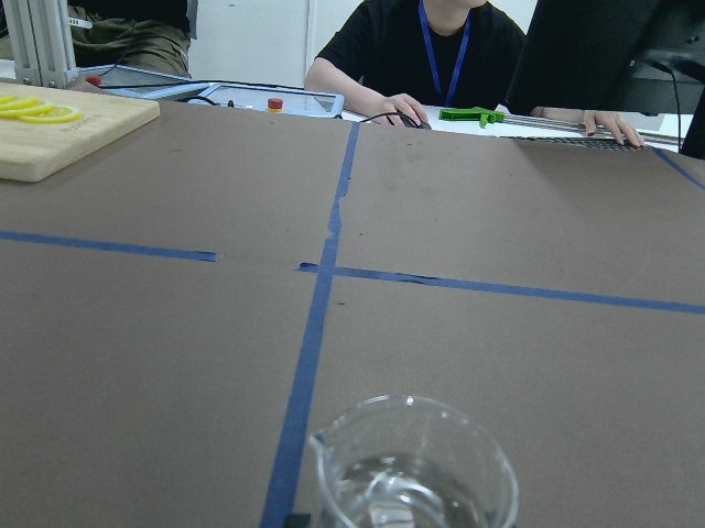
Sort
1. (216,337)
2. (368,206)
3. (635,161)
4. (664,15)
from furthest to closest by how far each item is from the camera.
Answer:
(664,15), (635,161), (368,206), (216,337)

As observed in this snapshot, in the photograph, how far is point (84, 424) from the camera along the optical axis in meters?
0.203

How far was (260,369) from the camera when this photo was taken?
0.242 m

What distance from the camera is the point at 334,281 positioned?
0.320 meters

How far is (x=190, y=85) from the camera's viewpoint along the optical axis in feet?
3.616

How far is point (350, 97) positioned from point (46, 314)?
0.997m

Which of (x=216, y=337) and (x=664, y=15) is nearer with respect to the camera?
(x=216, y=337)

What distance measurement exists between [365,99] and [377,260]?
85.8cm

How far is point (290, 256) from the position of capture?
1.118 ft

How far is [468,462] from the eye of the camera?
0.202 metres

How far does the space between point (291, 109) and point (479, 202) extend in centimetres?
64.8

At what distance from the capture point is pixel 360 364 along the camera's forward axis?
0.828ft

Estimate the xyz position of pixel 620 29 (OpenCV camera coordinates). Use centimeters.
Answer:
(36.4, -31.9, 69.3)

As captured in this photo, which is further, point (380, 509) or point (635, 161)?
point (635, 161)

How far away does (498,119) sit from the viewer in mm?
1221

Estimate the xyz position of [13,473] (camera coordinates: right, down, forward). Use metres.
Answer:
(-0.121, 0.076, 0.181)

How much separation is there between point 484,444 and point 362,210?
24.5 centimetres

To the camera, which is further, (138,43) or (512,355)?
(138,43)

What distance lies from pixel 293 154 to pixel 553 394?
0.373 m

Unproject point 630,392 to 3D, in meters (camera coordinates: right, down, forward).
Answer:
(0.138, 0.065, 0.254)

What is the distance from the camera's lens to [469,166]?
1.825 ft

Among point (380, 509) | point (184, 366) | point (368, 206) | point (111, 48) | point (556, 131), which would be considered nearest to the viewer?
point (380, 509)

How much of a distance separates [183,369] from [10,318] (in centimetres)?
9.8
